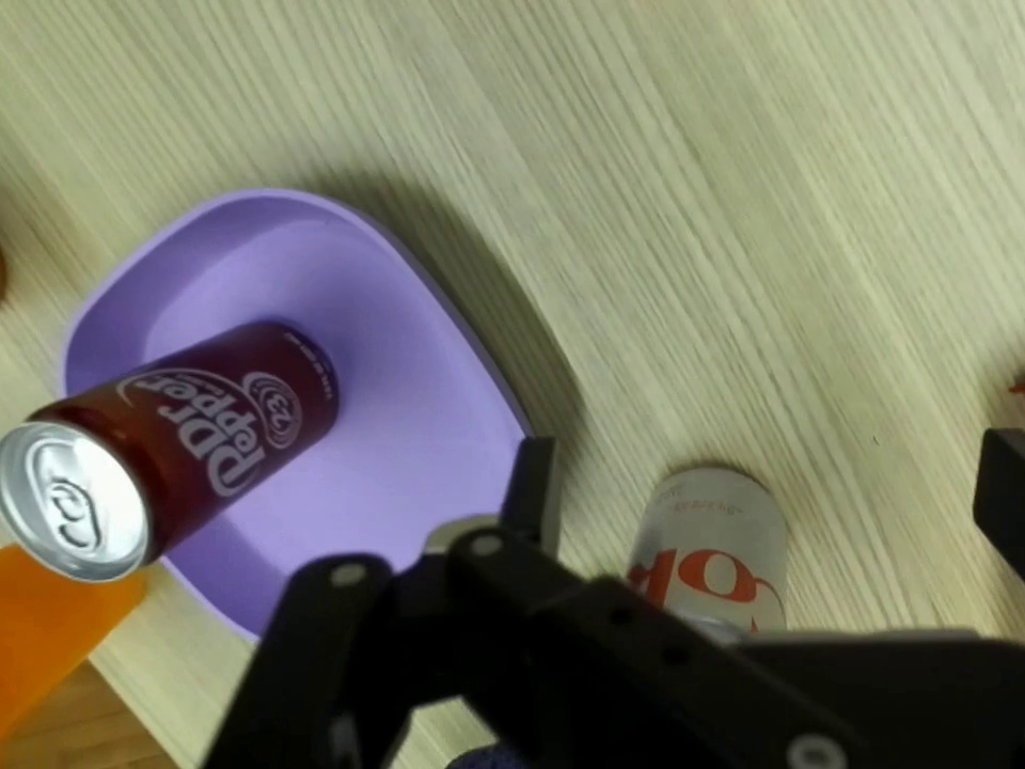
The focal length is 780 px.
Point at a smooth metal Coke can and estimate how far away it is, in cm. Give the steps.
Position in the image: (718, 544)
Endpoints: (634, 545), (788, 551)
Size in the image = √((788 − 634)² + (551 − 545)²) = 154 px
True size ≈ 5.5 cm
Distance from the camera = focal length × true size / size in the image = 780 × 5.5 / 154 = 27.9 cm
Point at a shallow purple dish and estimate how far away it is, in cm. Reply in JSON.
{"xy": [412, 426], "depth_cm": 32.1}
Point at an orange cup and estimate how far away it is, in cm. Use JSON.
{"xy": [18, 653], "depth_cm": 32.3}
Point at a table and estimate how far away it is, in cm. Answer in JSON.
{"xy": [765, 267], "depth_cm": 27.3}
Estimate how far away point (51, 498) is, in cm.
22.8
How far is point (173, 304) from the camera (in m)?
0.328
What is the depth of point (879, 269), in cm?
26.5
